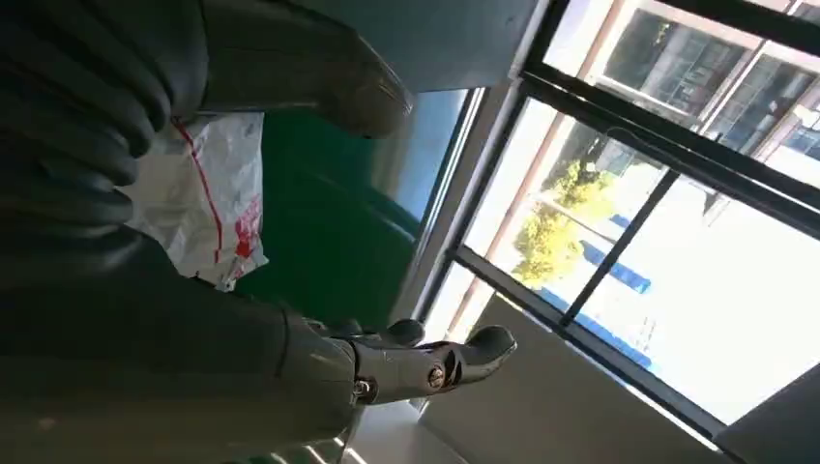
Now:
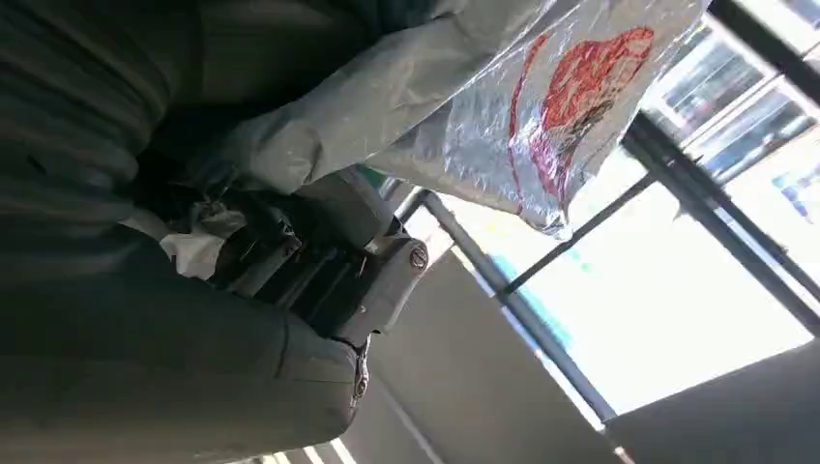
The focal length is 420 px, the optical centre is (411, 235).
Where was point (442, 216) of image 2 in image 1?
[476, 265]
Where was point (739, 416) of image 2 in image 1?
out of view
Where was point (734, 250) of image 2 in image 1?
[785, 220]
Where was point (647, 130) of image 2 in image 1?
[652, 127]
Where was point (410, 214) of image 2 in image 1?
[443, 276]
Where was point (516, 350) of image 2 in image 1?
[592, 385]
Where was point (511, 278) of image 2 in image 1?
[564, 310]
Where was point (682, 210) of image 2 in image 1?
[716, 197]
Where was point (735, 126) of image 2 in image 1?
[735, 103]
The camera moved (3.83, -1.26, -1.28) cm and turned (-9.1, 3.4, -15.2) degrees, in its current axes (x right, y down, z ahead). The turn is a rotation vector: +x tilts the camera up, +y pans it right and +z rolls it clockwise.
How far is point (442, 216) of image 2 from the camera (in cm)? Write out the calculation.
Same point in image 1: (476, 265)
Lens distortion: small
With the camera's turn undone = (476, 265) rotated by (9.1, -3.4, 15.2) degrees = (450, 212)
Disparity in x = 450 - 442 = 8 px, too small to triangulate
Depth by eye ~ 303.2 cm
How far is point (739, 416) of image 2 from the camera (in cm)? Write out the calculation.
Same point in image 1: out of view, so can't triangulate
Depth by eye ~ 210.3 cm
